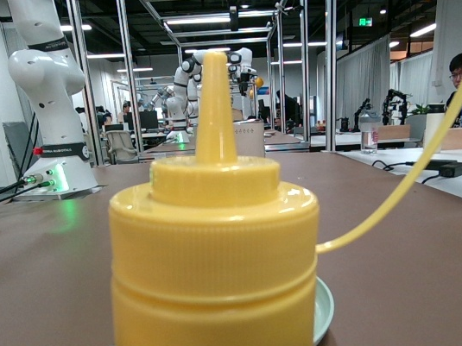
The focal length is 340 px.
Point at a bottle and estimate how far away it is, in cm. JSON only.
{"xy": [215, 283], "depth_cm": 7.6}
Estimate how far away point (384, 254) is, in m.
0.461
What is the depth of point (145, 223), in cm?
7.6
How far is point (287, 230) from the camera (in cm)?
7.9
